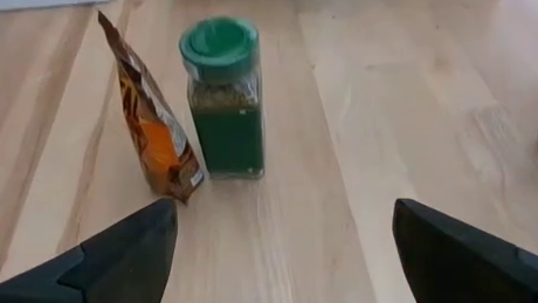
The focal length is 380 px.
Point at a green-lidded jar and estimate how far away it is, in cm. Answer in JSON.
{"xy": [222, 100], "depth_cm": 21.8}
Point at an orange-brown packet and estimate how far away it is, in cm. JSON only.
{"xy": [152, 122], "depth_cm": 20.7}
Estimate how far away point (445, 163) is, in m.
0.28
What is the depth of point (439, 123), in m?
0.30
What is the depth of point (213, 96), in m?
0.22
